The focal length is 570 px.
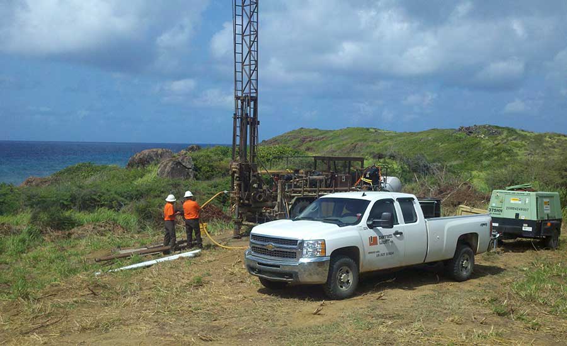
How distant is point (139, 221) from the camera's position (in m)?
21.0

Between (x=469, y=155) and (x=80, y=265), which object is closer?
(x=80, y=265)

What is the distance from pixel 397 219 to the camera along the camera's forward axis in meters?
11.2

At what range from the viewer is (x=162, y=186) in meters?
26.8

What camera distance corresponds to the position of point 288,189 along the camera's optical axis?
19.7 metres

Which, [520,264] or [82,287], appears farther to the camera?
[520,264]

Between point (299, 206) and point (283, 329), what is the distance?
36.5ft

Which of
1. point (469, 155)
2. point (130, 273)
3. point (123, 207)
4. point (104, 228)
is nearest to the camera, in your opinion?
point (130, 273)

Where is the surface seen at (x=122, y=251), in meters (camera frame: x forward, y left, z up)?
(15.02, 4.25, -2.09)

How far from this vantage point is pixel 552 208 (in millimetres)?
17516

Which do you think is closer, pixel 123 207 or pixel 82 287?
pixel 82 287

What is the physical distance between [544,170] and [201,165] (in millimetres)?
20040

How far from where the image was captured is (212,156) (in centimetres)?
3891

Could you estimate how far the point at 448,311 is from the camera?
369 inches

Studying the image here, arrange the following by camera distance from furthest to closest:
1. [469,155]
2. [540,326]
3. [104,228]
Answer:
[469,155] → [104,228] → [540,326]

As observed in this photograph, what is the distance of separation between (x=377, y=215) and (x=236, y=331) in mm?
3927

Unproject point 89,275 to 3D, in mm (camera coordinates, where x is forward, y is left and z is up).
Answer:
(12602, 4291, -2282)

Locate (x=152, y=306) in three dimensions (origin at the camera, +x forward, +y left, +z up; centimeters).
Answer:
(981, 225, -231)

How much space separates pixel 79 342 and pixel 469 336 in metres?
5.38

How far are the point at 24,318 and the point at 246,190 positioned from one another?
32.1 feet

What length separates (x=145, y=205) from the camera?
2167 cm

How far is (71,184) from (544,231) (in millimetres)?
19316

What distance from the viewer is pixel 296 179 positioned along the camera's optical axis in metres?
20.4
